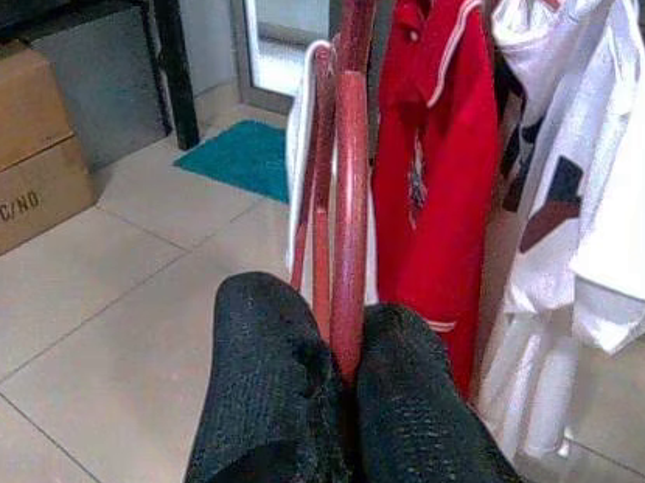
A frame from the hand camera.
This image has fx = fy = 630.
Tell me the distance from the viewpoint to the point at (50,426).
Close to 111.0 centimeters.
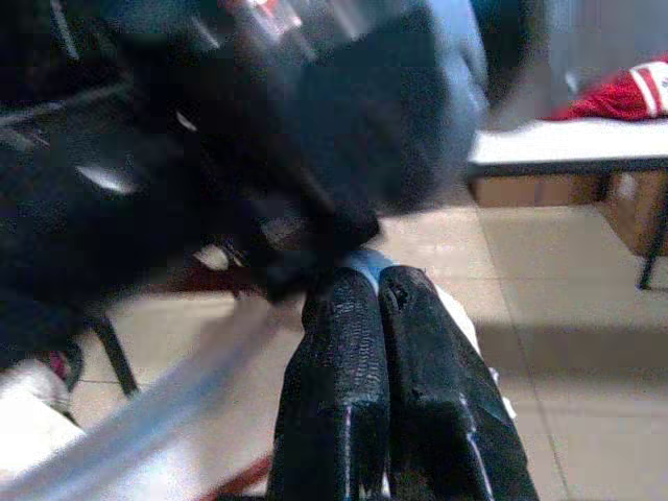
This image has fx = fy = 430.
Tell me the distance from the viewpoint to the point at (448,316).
Close to 7.2 centimeters.
